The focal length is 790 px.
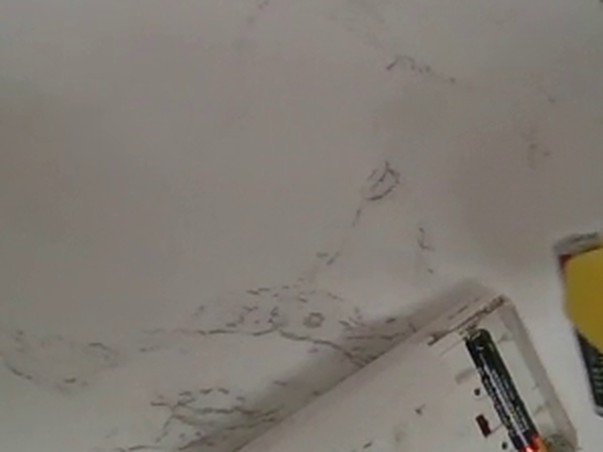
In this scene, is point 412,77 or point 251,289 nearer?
point 251,289

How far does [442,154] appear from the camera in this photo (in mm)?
233

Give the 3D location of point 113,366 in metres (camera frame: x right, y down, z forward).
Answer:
(-0.043, 0.032, 0.179)

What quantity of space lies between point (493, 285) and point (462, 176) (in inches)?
1.29

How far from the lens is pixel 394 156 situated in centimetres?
22.6

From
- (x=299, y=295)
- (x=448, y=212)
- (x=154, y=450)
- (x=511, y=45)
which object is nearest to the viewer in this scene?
(x=154, y=450)

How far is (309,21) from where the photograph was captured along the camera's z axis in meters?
0.222

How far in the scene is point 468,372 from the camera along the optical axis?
20.4 cm

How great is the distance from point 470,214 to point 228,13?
0.090 m

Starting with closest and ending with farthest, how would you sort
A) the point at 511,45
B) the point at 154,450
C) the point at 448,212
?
the point at 154,450
the point at 448,212
the point at 511,45

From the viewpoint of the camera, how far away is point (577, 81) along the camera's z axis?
0.866 feet

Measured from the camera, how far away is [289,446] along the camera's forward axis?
17.6 centimetres

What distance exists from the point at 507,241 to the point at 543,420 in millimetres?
53

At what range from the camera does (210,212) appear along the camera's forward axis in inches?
7.77

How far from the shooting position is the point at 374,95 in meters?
0.226

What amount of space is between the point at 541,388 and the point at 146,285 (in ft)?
0.358

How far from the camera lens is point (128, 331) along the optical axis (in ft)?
0.599

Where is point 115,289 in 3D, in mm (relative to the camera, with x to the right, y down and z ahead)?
(-44, 15, 183)

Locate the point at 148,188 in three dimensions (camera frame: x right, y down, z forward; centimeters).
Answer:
(-3.8, -0.9, 19.2)

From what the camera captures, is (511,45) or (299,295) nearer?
(299,295)

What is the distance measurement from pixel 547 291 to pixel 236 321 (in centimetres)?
10.1

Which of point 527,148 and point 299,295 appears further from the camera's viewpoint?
point 527,148
